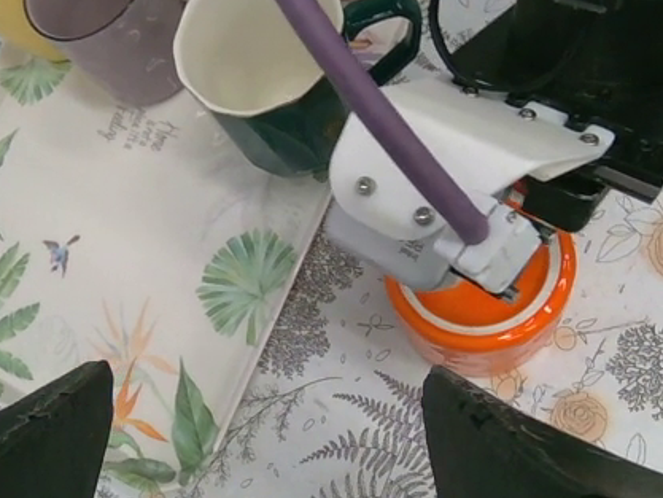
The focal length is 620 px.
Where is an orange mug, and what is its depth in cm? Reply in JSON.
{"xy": [482, 317], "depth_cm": 26.6}
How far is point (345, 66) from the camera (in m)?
0.122
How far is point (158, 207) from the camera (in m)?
0.423
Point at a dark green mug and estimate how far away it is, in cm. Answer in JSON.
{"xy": [271, 69], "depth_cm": 33.2}
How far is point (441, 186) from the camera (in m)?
0.133
